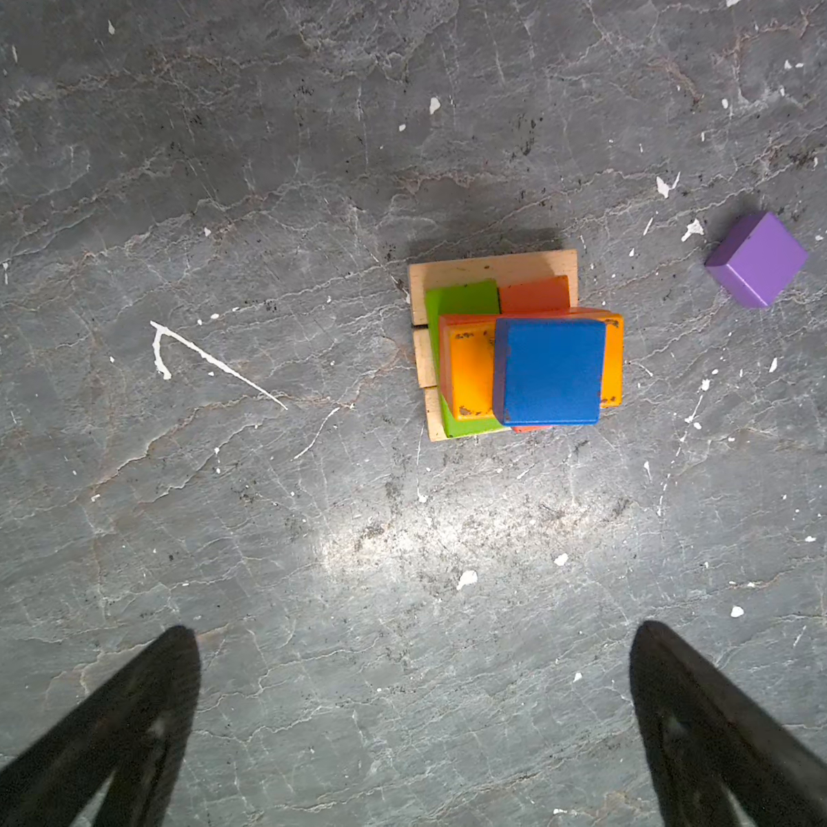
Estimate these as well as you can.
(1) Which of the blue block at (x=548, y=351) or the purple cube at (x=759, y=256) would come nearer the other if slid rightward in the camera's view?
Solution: The blue block
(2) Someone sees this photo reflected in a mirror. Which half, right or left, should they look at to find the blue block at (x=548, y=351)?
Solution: Left
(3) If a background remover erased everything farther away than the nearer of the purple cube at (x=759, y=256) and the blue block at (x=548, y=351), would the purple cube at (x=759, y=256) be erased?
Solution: Yes
